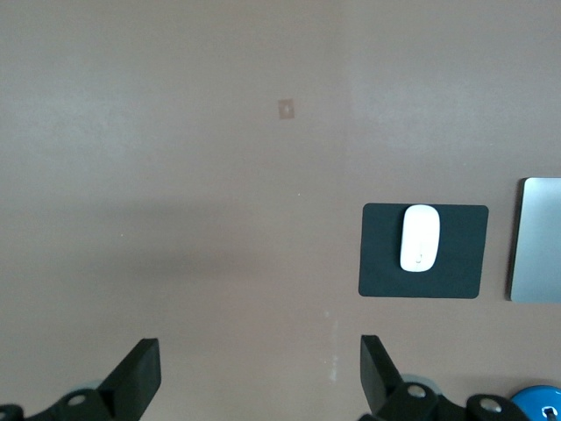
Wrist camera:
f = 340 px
width of the white mouse in scene: 5.8cm
the white mouse long side: 11.1cm
